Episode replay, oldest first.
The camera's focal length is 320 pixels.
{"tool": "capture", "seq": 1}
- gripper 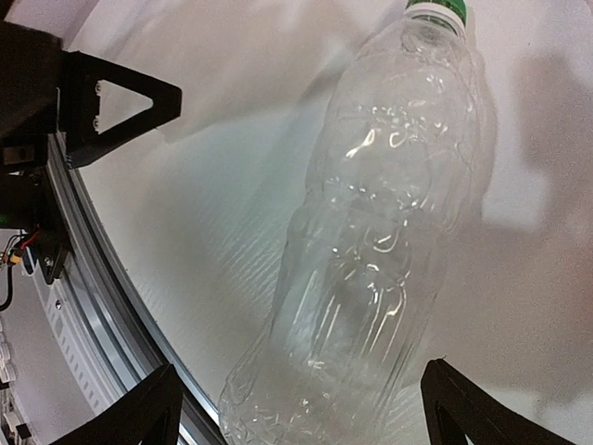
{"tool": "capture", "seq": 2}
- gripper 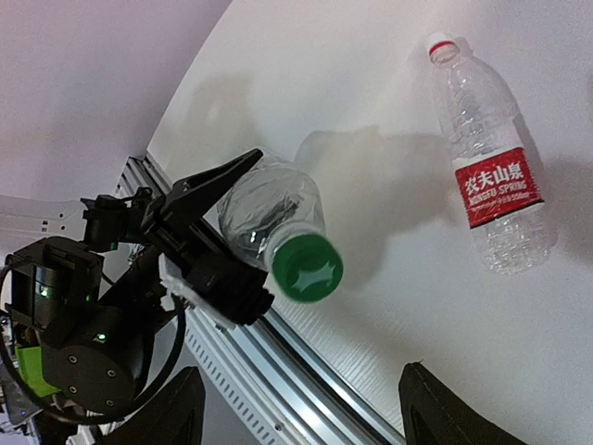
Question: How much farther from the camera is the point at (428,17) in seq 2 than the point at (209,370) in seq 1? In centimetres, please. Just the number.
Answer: 11.9

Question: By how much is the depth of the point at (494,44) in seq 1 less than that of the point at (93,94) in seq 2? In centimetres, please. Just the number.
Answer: 37.8

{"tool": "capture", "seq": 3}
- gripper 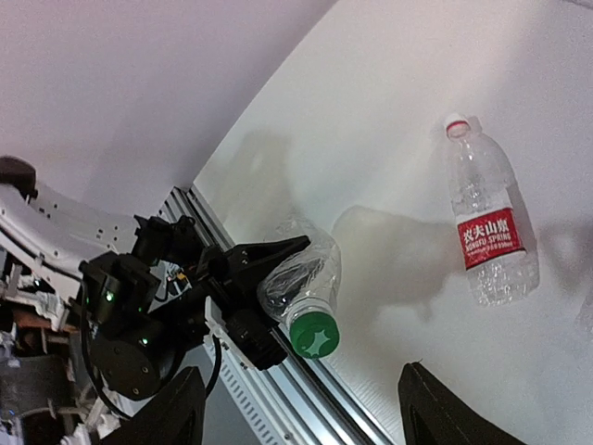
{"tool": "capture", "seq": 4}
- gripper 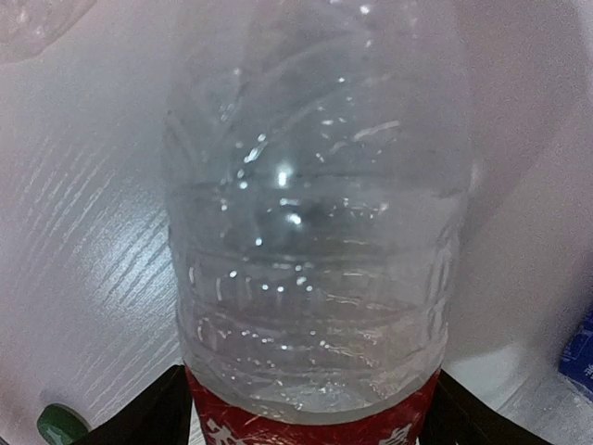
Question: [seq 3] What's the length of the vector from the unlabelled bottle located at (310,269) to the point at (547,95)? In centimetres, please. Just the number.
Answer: 38.5

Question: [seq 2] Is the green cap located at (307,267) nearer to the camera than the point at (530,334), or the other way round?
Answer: green cap located at (307,267)

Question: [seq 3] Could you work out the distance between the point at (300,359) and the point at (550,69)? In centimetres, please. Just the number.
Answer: 54.6

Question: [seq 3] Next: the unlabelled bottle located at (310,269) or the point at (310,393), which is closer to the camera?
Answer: unlabelled bottle located at (310,269)

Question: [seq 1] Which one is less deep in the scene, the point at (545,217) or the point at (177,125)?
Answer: point at (545,217)

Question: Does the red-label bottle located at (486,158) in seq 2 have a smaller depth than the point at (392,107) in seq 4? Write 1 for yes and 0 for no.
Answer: 0

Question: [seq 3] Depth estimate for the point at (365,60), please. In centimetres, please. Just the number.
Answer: 51.8

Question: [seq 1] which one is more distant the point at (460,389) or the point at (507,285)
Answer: point at (507,285)

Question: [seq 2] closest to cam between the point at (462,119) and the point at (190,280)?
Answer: point at (190,280)

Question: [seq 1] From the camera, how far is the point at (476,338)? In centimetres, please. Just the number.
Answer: 12.4

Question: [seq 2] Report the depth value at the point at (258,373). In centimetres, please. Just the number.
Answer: 37.2

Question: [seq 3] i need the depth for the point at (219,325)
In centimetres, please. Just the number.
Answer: 23.1

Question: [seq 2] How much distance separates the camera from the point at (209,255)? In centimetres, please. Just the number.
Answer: 17.5

